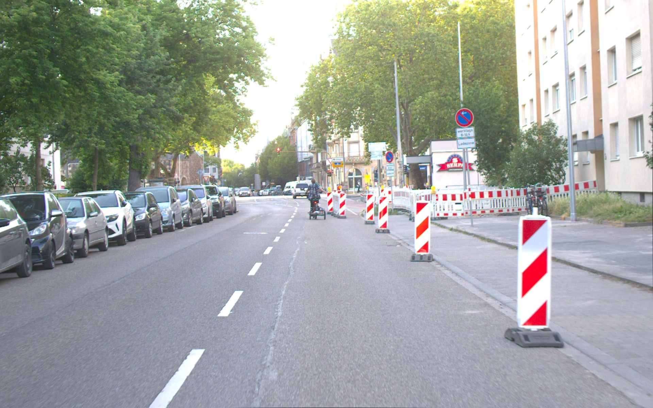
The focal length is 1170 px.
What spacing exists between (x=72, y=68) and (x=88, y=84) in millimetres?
1087

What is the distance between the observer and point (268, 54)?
62146 mm

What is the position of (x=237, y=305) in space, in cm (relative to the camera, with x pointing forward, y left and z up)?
(1499, 112, -135)

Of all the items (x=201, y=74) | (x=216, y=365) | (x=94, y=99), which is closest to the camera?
(x=216, y=365)

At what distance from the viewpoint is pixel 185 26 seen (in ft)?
196

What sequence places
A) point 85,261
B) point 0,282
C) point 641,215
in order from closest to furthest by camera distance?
1. point 0,282
2. point 85,261
3. point 641,215

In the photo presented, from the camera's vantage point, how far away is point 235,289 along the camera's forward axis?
17.1 metres

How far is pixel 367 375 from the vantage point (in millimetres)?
9507

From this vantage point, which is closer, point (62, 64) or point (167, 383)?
point (167, 383)

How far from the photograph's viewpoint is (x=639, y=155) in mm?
40541

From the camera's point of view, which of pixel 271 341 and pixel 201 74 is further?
pixel 201 74

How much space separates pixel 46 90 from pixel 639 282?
87.8 feet

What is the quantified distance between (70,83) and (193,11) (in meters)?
22.2

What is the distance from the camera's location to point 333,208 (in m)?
51.7

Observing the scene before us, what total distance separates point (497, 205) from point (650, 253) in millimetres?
24193

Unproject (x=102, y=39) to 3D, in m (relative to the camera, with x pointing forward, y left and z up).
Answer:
(38.63, 7.35, 5.29)

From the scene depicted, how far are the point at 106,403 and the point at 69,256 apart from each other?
15372mm

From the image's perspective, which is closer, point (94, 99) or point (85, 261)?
point (85, 261)

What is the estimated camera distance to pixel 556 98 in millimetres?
61988

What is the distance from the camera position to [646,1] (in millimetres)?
38614

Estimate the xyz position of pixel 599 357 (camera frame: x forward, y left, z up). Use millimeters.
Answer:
(10237, -2418, -1373)

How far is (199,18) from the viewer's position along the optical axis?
61.6 meters

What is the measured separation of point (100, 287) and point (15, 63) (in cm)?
2209
